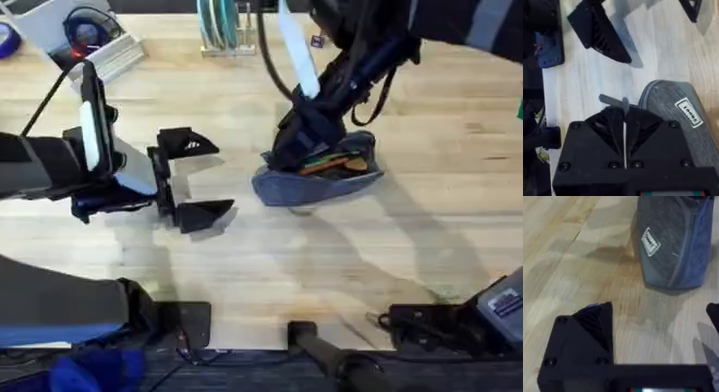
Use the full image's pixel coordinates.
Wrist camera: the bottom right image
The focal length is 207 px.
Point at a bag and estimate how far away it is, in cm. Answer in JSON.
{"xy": [674, 238], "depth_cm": 22.6}
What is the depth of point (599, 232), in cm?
35.8
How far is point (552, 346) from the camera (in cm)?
12.6
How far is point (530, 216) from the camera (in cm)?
40.5
